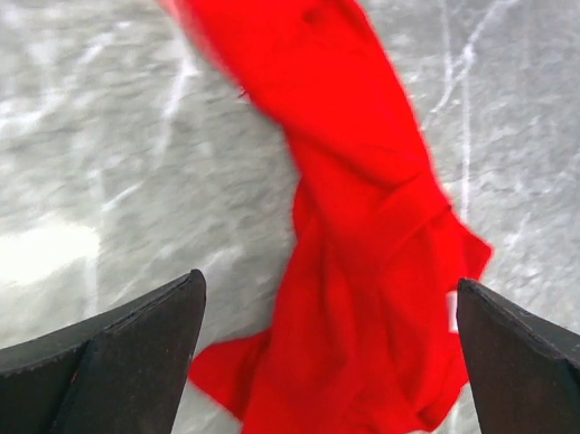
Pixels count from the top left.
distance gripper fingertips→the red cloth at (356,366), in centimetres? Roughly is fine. 15 cm.
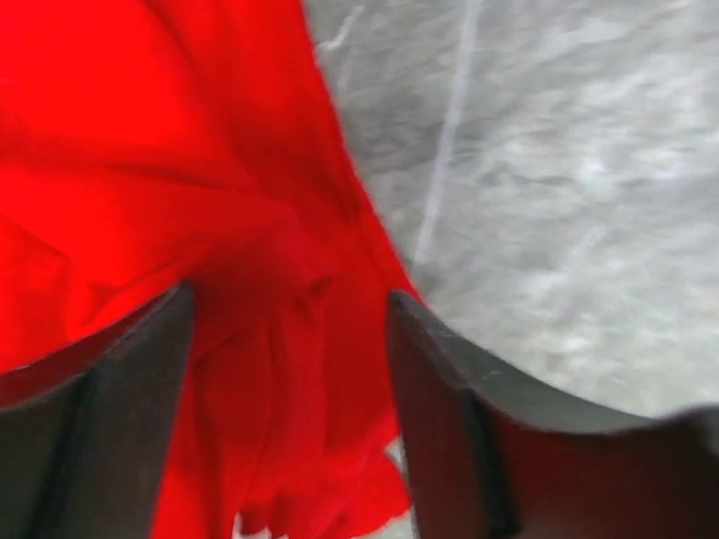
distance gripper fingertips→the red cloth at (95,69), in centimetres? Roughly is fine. 8 cm.
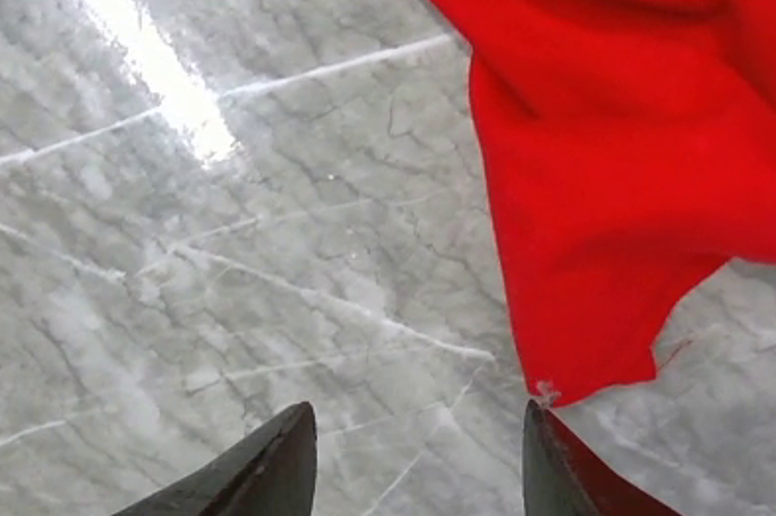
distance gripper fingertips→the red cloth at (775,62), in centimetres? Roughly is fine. 11 cm.
